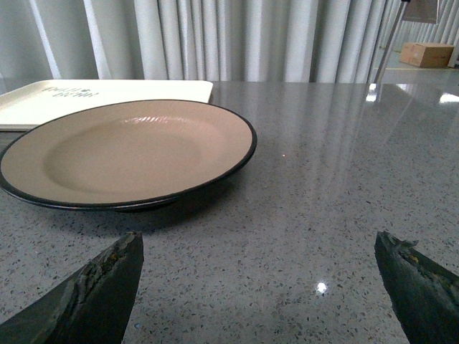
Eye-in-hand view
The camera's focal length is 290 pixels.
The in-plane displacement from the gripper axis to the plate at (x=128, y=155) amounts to 12 cm to the left and 6 cm down.
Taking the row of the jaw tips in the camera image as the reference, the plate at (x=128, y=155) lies above it.
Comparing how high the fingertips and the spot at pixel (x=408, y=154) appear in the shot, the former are lower.
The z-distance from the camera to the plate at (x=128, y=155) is 30 cm.
